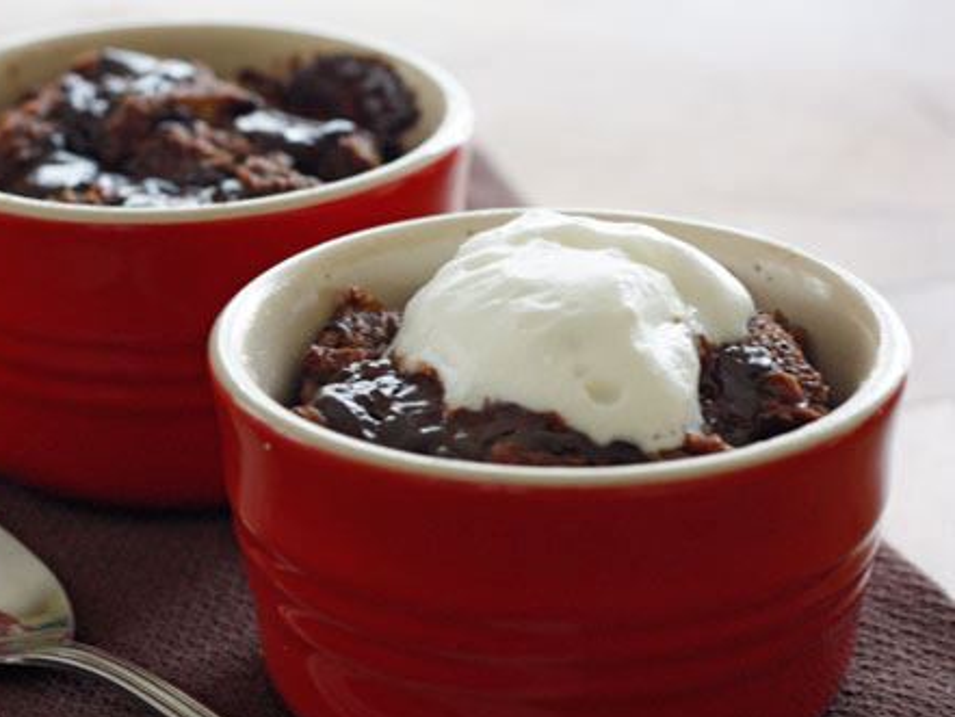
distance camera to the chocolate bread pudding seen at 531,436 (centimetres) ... 32.7
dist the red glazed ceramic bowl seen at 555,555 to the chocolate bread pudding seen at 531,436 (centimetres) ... 2.3
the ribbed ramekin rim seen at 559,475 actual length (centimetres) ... 9.2
